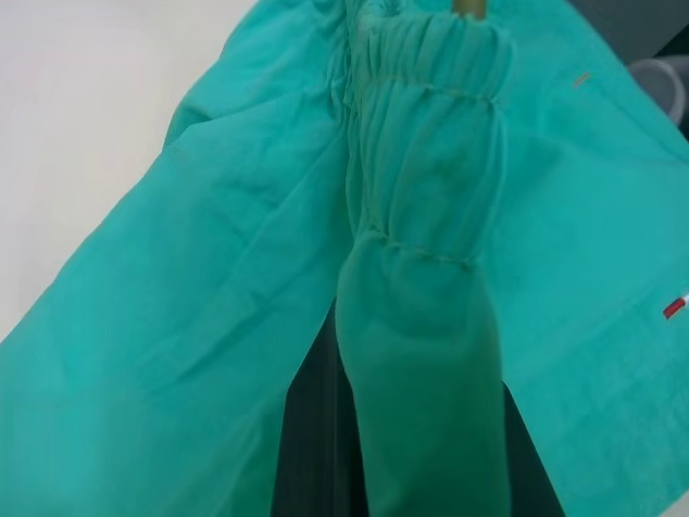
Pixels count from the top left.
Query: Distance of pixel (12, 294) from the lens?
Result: ~190 mm
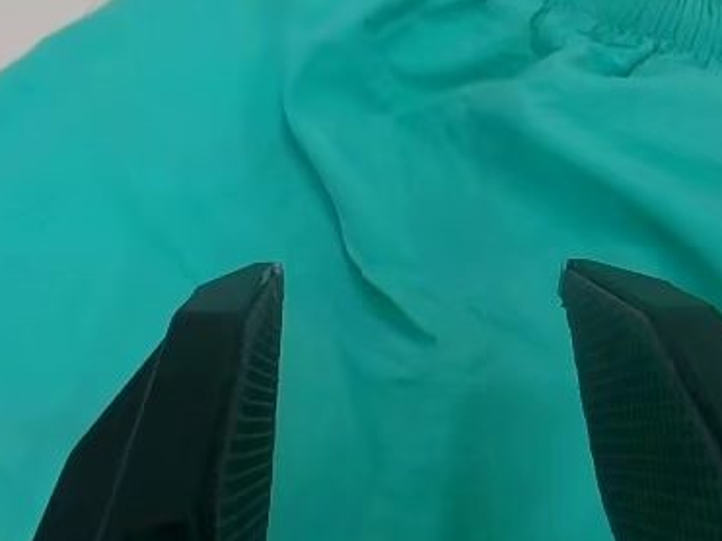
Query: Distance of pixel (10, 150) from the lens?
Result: ~236 mm
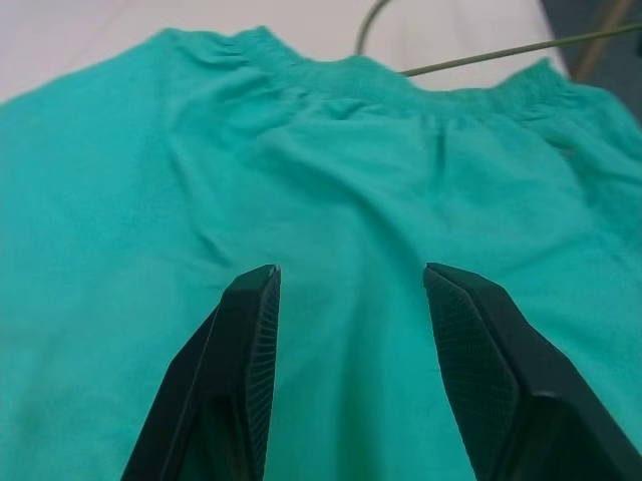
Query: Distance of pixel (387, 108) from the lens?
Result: ~243 mm
